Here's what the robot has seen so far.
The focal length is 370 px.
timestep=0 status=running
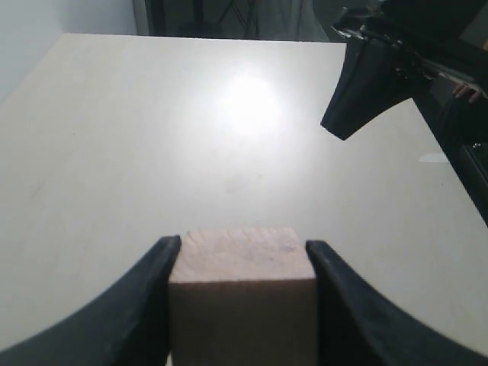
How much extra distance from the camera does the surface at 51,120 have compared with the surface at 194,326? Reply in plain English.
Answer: The surface at 51,120 sits deeper in the scene than the surface at 194,326, by 52.1 centimetres.
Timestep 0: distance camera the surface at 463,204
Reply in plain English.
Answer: Relative to the camera, the surface at 463,204 sits at a depth of 48.3 centimetres.
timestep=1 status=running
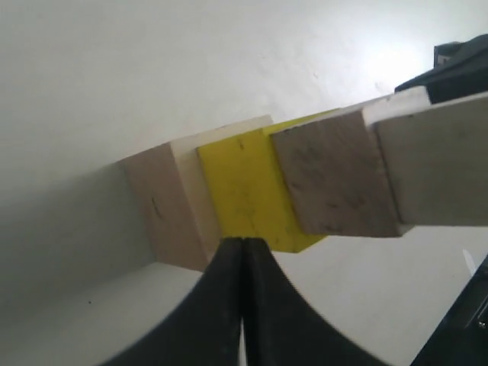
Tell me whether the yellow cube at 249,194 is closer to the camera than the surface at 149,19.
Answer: yes
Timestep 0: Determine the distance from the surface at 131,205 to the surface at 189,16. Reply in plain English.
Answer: The segment joining the surface at 131,205 and the surface at 189,16 has a length of 239.4 centimetres.
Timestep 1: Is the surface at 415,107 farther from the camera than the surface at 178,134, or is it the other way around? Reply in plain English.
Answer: Measured from the camera, the farther of the surface at 415,107 and the surface at 178,134 is the surface at 178,134.
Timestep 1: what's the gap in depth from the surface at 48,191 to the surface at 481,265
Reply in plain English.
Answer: The difference in camera distance, the surface at 481,265 minus the surface at 48,191, is 33.1 centimetres.
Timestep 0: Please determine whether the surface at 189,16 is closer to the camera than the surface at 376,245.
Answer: no
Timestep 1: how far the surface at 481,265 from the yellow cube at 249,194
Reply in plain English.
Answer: From the surface at 481,265 to the yellow cube at 249,194 it is 54.2 centimetres.
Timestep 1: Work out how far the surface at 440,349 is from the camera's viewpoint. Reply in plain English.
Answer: The surface at 440,349 sits 46.7 centimetres from the camera.
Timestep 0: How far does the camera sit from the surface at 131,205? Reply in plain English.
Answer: The estimated depth of the surface at 131,205 from the camera is 46.7 centimetres.
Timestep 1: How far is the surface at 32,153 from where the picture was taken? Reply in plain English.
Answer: The surface at 32,153 lies at roughly 23.8 centimetres from the camera.
